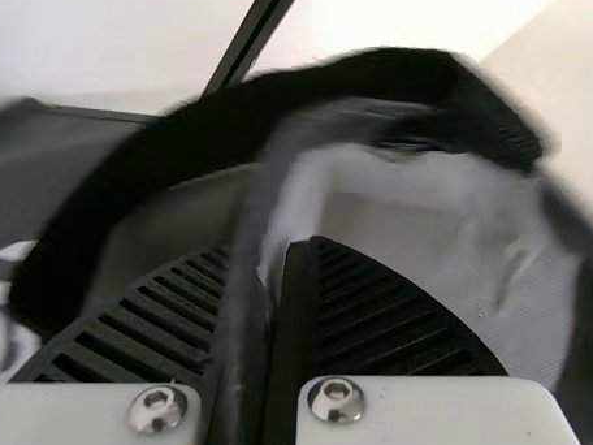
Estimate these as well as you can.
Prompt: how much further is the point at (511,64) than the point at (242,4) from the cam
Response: 34.9cm

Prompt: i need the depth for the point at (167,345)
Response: 8.8cm

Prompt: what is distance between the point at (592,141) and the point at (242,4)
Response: 54.4cm

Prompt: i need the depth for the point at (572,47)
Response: 68.5cm

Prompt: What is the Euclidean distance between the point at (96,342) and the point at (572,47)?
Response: 77.7cm

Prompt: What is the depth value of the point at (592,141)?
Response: 69.2cm

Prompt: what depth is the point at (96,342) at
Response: 8.8cm

